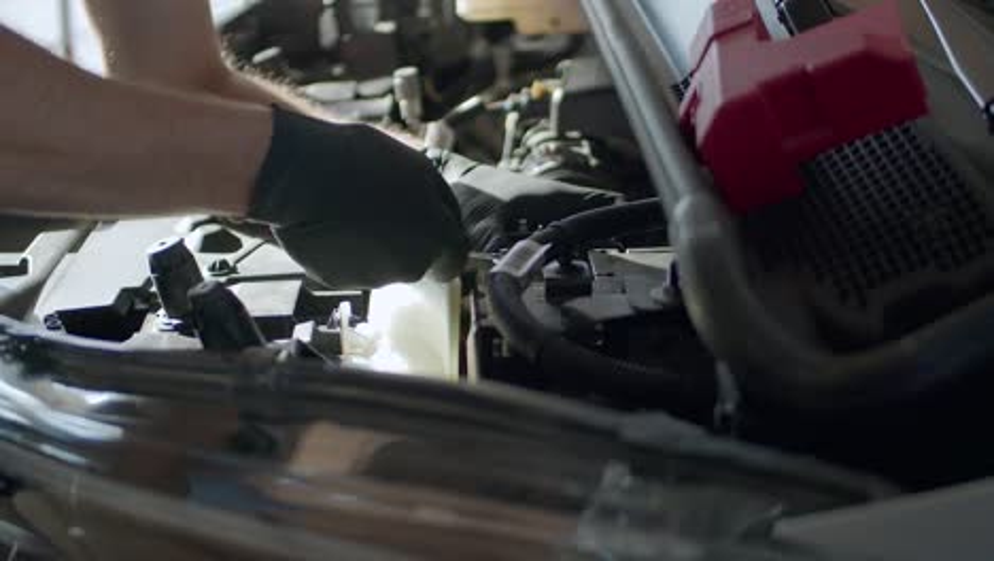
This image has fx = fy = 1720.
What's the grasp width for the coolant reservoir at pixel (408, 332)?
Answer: 7.9 cm
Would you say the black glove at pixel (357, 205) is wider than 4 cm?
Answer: yes
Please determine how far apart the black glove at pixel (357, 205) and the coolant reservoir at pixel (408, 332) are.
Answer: 9.6 cm
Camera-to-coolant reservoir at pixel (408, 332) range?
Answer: 115.7 cm
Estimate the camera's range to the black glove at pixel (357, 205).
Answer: 112.4 cm
